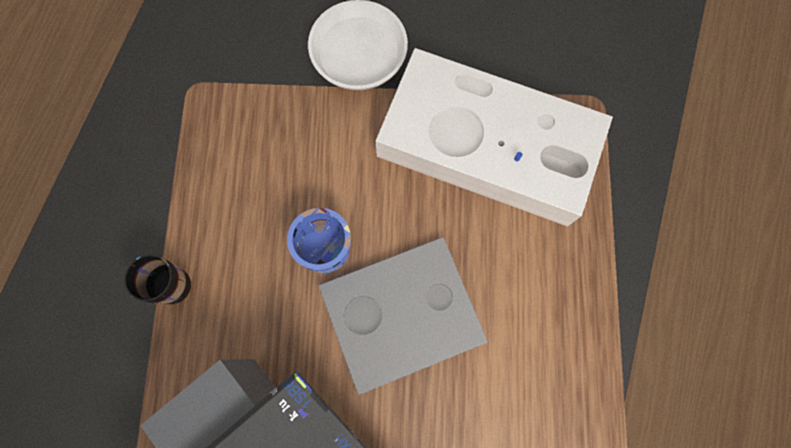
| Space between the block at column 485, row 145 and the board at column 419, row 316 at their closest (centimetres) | 5.6 centimetres |
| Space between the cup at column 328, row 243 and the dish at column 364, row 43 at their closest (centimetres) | 13.1 centimetres |
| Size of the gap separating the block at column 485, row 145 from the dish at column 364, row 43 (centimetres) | 0.9 centimetres |
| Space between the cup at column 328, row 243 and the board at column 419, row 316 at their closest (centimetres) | 0.8 centimetres |
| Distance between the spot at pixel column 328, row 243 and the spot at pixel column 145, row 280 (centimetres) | 16.6 centimetres |
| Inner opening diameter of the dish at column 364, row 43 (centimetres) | 9.3 centimetres |
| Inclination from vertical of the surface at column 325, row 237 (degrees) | 90 degrees |
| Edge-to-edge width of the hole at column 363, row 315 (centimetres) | 3.4 centimetres |
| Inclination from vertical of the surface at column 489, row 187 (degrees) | 1 degree |
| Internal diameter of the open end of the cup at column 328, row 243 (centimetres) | 4.6 centimetres |
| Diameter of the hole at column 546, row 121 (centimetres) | 1.7 centimetres |
